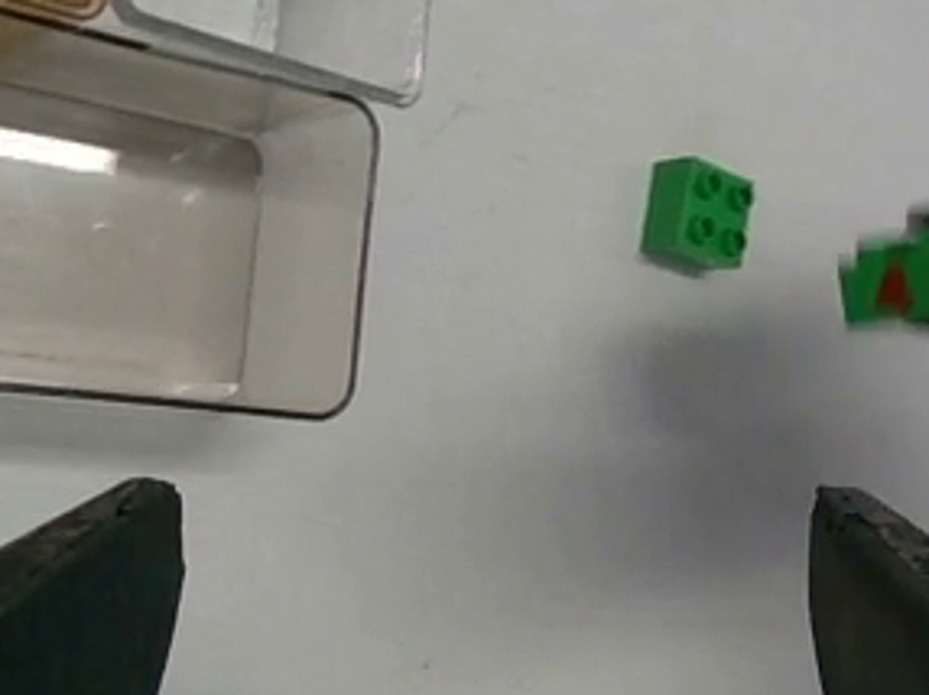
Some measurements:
### The gripper's maximum opening is 3 inches. Is the loose green brick at (696, 212) narrow enough to go between the fingers? Answer yes or no.
yes

### Horizontal centring check: should the loose green brick at (696, 212) move left or right, with the camera held still?
left

